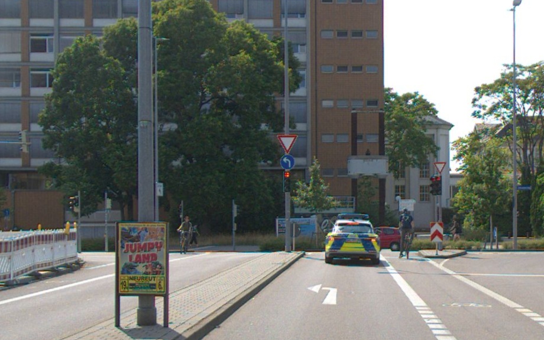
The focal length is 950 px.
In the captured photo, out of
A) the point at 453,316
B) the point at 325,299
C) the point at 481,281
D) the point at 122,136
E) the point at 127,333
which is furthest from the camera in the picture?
the point at 122,136

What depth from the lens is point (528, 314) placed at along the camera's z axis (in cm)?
1557

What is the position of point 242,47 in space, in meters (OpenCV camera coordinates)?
(-2.36, -9.67, 80.68)

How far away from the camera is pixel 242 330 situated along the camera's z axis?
13.0 meters

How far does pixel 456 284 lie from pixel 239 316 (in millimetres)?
9178

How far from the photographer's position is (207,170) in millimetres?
78401

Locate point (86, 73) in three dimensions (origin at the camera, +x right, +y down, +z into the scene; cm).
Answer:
(-1453, -720, 7726)

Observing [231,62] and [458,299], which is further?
[231,62]

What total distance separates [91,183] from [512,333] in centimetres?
6398

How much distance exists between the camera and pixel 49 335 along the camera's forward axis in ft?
41.4

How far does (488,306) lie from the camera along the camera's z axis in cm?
1694

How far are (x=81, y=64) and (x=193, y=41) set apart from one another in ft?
29.3

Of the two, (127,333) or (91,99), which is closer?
(127,333)

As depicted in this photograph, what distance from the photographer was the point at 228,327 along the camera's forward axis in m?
13.4

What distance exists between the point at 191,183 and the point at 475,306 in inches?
2399

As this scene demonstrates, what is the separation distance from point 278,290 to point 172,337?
29.0ft

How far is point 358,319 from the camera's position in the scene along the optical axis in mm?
14602

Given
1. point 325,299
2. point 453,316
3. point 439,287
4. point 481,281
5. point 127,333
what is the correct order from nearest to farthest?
point 127,333 < point 453,316 < point 325,299 < point 439,287 < point 481,281

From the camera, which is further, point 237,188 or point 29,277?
point 237,188

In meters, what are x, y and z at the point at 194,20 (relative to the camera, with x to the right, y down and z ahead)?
(-6.25, -11.54, 79.60)

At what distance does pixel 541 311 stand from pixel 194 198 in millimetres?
61998

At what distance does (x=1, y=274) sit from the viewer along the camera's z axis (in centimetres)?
2303

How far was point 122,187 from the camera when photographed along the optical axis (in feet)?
249
